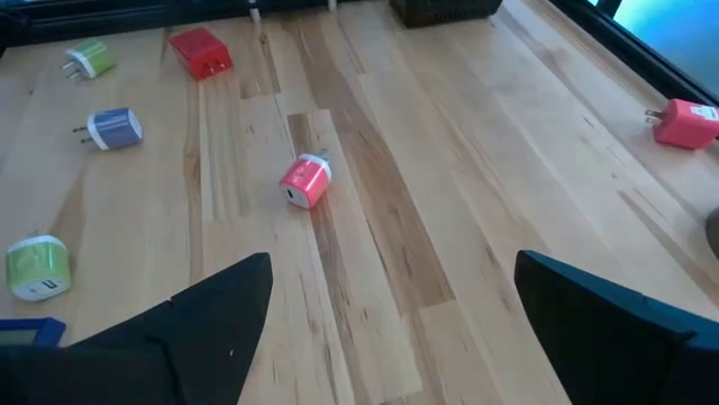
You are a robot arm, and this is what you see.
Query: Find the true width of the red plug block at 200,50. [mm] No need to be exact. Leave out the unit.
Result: 49
